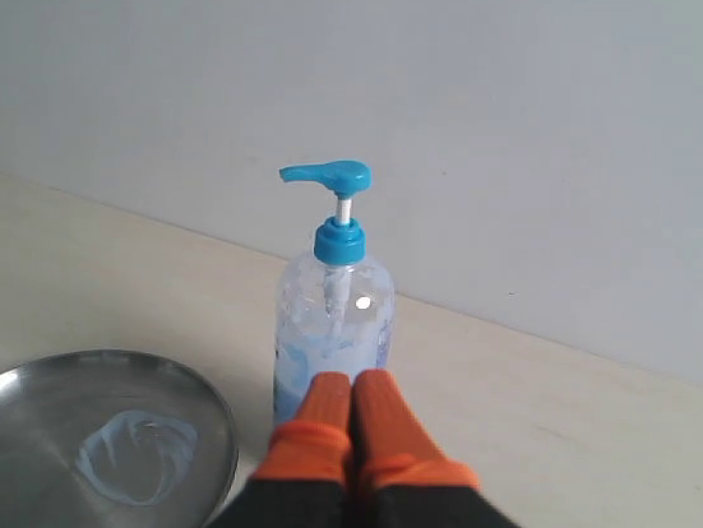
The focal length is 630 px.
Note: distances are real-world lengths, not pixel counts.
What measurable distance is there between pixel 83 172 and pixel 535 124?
65.9 cm

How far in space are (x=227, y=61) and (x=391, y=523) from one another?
0.72 m

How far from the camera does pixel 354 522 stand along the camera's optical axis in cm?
10.9

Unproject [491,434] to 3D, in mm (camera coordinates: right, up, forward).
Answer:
(127, -154, 580)

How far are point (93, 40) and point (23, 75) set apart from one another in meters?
0.16

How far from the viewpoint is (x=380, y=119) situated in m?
0.67

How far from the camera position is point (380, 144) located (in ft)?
2.25

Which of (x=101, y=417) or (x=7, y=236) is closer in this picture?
(x=101, y=417)

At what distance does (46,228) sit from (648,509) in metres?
0.78

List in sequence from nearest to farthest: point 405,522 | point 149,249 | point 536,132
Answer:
point 405,522 < point 536,132 < point 149,249

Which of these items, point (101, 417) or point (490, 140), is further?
point (490, 140)

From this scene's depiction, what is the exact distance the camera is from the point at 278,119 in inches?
28.70

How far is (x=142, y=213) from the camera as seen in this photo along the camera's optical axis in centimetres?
90.9

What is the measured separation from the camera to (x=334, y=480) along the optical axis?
0.268 ft

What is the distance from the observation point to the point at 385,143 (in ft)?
2.24

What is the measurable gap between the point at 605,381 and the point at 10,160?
0.91 m

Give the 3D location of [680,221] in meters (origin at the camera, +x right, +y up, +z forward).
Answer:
(0.303, 0.040, 0.587)

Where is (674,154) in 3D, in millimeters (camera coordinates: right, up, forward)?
(285, 97, 563)

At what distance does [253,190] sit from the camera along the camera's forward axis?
2.622ft

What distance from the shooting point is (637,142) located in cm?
57.1

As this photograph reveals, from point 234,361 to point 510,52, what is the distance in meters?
0.40

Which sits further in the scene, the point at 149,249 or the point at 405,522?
the point at 149,249

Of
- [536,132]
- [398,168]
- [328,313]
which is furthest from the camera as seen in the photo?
[398,168]
